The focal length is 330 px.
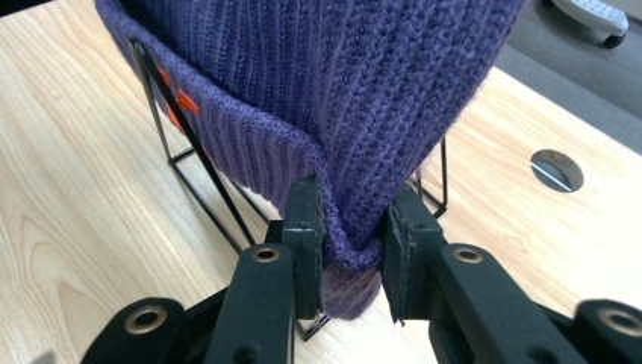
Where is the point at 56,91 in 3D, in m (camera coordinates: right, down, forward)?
(-0.269, -0.092, 0.333)

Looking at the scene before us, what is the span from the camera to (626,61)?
53.37 inches

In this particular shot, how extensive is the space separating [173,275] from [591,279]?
1.073ft

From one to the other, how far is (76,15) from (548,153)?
55.7 centimetres

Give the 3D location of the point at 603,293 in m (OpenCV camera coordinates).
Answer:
(0.222, 0.088, 0.256)

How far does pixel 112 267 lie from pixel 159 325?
0.232m

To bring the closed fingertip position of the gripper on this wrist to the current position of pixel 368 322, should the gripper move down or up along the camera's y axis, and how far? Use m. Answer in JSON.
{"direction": "down", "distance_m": 0.094}

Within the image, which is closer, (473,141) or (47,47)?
(473,141)

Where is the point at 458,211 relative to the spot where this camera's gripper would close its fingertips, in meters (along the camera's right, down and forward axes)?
(0.111, 0.019, 0.173)

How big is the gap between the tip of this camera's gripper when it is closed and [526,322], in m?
0.070

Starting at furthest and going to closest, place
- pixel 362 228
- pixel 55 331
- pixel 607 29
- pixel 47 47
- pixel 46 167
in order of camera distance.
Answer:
pixel 607 29 → pixel 47 47 → pixel 46 167 → pixel 55 331 → pixel 362 228

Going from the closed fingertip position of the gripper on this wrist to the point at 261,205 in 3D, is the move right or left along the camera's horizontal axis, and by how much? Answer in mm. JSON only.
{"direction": "left", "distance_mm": 59}

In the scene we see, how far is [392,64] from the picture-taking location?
6.5cm

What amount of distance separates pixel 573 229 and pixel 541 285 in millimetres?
67

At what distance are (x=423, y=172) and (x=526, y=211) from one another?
0.095 metres

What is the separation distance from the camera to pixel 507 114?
1.148 feet

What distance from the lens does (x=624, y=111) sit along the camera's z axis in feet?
3.966

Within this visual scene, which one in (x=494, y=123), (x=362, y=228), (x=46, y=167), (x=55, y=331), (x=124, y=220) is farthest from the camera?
(x=494, y=123)

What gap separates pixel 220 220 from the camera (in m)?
0.269

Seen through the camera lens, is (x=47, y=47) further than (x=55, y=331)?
Yes

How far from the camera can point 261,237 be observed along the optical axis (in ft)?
0.864

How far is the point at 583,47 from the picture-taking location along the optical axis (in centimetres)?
139.1

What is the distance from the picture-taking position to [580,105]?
1.216 m

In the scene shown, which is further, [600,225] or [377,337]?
[600,225]

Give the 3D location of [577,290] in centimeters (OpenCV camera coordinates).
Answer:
(20.2, 8.5, 25.6)

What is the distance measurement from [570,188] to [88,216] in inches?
16.70

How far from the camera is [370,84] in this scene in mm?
68
